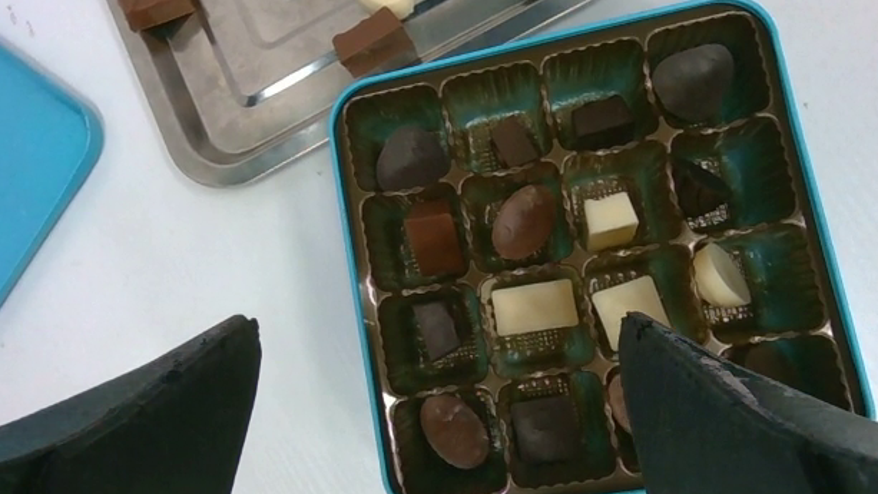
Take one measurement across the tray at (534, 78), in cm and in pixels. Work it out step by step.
True size ~ 18.0 cm
Edges: (360, 319), (817, 211)
Size in pixels = sqrt((817 - 360)**2 + (319 - 211)**2) = 470 px
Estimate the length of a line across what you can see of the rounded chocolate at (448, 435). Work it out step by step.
True size ~ 2.5 cm
Edges: (432, 448), (475, 414)
Size in pixels = sqrt((475 - 432)**2 + (448 - 414)**2) = 55 px
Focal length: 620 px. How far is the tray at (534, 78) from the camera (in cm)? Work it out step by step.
Distance from the camera = focal length * true size / size in pixels = 620 * 18.0 / 470 = 23.7 cm
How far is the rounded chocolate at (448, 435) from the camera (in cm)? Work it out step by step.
Distance from the camera = focal length * true size / size in pixels = 620 * 2.5 / 55 = 28.2 cm
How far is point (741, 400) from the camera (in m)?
0.091
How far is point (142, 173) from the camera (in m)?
0.336
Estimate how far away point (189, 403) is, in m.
0.107
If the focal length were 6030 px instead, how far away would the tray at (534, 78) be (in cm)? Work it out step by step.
Distance from the camera = focal length * true size / size in pixels = 6030 * 18.0 / 470 = 230.9 cm
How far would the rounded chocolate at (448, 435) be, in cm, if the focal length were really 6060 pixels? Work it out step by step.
Distance from the camera = focal length * true size / size in pixels = 6060 * 2.5 / 55 = 275.5 cm
